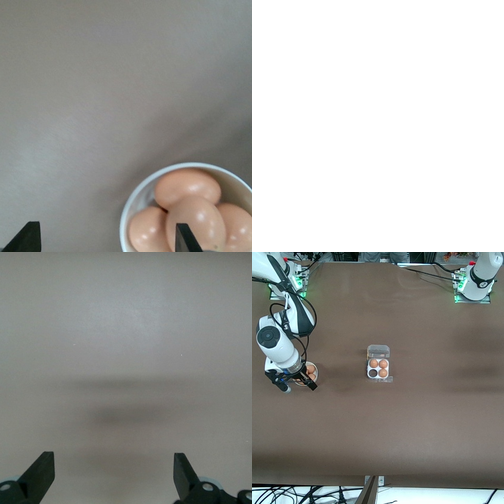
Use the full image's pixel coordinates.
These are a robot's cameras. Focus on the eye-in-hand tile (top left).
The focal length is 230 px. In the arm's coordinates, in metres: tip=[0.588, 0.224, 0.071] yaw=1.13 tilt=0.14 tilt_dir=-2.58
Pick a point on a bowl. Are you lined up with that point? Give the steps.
Bowl: at (244, 199)
Going straight down, the gripper lands at: (123, 199)
Error right in the picture ~ 0.108 m
Error up in the picture ~ 0.009 m
Picture right, in the arm's axes = (cos(yaw), sin(yaw)) = (cos(1.13), sin(1.13)) = (0.427, 0.904)
Picture up, in the arm's axes = (-sin(yaw), cos(yaw)) = (-0.904, 0.427)
Move = error right * picture right + error up * picture up = 0.108 * (0.427, 0.904) + 0.009 * (-0.904, 0.427) = (0.038, 0.101) m
New position = tip + move = (0.588, 0.224) + (0.038, 0.101) = (0.626, 0.325) m
Length of the move = sqrt(0.038**2 + 0.101**2) = 0.108 m
Lined up (within 0.02 m)? 0.108 >= 0.02, so no
